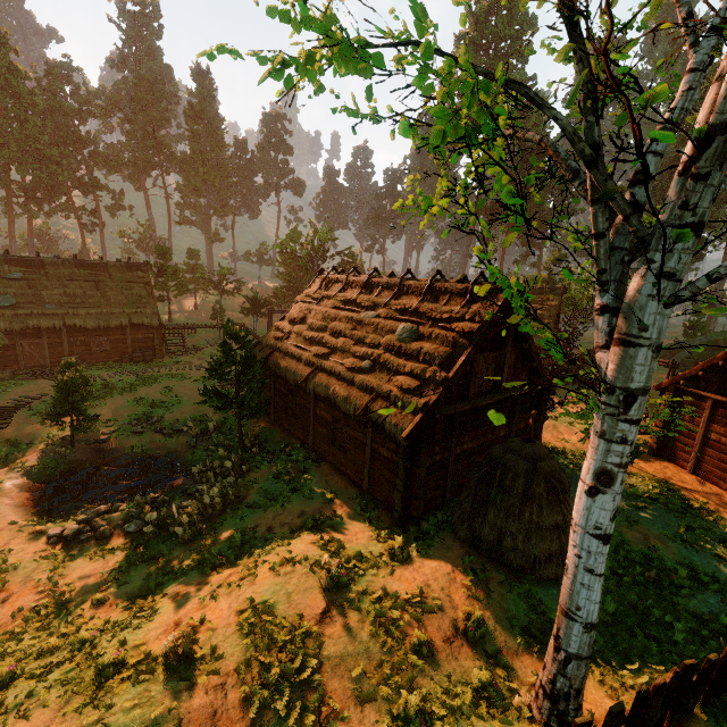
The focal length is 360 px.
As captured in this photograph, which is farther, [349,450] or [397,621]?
[349,450]

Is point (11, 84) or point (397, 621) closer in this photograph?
point (397, 621)

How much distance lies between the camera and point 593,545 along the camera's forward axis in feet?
17.4

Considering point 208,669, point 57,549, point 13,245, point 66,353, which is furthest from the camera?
point 13,245

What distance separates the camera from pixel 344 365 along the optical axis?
14.2 m

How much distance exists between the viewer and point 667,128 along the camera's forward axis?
506 cm

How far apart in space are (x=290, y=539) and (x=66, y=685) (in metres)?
5.32

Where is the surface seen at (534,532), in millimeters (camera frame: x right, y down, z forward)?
(4376, 4318, 9305)

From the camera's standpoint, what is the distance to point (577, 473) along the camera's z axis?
1605 centimetres

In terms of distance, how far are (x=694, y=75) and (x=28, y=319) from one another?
34449 millimetres

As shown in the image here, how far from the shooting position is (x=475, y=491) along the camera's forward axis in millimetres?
10352

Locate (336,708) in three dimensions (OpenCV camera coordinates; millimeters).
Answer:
(-445, 5742, 6055)

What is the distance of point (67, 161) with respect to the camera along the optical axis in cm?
4656

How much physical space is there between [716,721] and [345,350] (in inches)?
518

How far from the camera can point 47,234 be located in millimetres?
56562

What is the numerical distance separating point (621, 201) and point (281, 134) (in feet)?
248

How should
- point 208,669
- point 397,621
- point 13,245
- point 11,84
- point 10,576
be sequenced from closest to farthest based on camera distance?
point 208,669 → point 397,621 → point 10,576 → point 11,84 → point 13,245

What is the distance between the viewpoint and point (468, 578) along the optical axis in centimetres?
888

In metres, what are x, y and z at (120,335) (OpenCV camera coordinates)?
(-19.41, -2.23, 29.09)

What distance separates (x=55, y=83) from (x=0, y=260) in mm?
40085

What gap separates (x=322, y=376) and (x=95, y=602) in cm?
948

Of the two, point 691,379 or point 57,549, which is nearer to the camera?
point 57,549

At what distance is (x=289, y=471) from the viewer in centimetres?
1484
